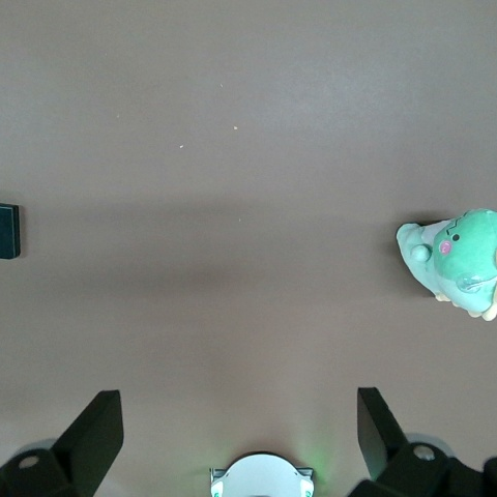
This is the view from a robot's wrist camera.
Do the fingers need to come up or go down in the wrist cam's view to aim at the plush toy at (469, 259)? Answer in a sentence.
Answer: Head up to aim at the plush toy at (469, 259).
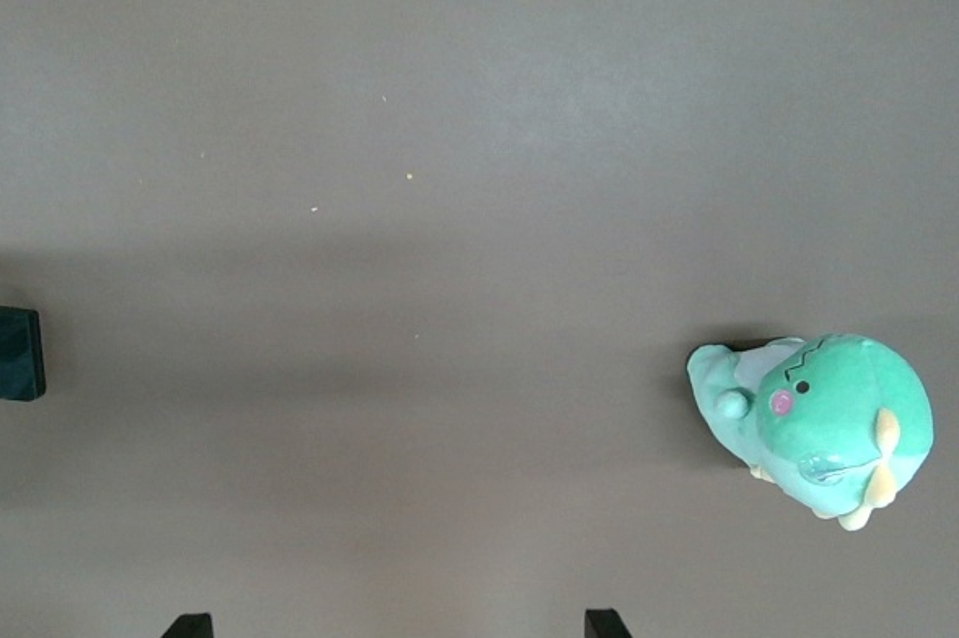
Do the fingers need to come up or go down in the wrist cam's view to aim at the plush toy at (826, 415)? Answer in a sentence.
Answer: Head up to aim at the plush toy at (826, 415).
